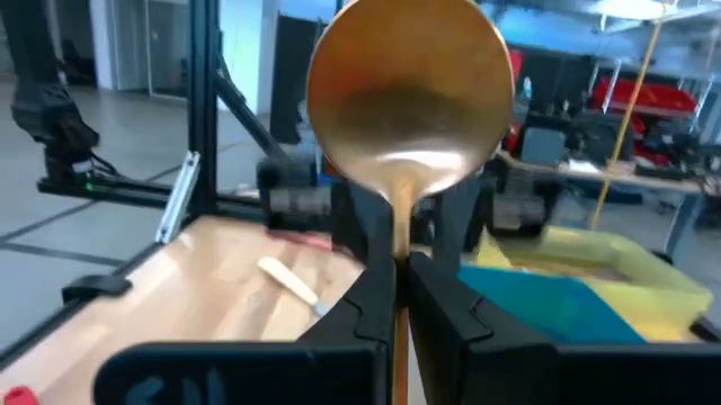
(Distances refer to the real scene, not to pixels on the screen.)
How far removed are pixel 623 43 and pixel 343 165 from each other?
5.697 meters

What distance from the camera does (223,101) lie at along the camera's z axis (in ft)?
1.799

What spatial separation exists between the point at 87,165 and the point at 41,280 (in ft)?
4.831

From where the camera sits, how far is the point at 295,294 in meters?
0.433

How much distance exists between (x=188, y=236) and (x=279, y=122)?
3.338m

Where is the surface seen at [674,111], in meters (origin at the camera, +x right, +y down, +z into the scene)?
(3.207, -0.961, 3.720)

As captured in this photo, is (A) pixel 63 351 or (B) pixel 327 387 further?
(A) pixel 63 351

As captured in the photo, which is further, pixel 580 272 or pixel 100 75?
pixel 100 75

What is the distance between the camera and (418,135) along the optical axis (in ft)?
0.368

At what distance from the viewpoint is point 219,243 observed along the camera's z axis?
525 millimetres

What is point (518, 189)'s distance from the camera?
0.751 feet

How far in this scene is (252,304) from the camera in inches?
15.92

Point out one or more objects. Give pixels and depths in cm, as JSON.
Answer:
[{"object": "wooden spoon", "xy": [407, 91], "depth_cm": 11.0}]

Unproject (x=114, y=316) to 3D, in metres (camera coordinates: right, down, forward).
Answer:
(-0.244, 0.110, 0.355)

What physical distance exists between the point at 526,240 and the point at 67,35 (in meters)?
5.773

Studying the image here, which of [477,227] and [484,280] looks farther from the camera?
[484,280]

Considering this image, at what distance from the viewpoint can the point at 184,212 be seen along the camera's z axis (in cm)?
54.8

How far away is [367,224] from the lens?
0.193m
